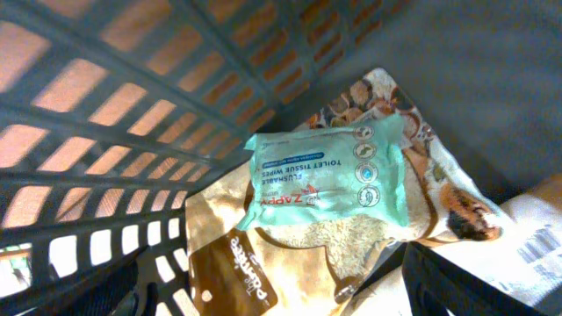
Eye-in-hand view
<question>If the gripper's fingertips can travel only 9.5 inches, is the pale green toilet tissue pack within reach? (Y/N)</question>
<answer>Y</answer>
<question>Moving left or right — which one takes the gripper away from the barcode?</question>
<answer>left</answer>
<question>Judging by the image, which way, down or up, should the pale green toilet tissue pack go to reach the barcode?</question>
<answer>down</answer>
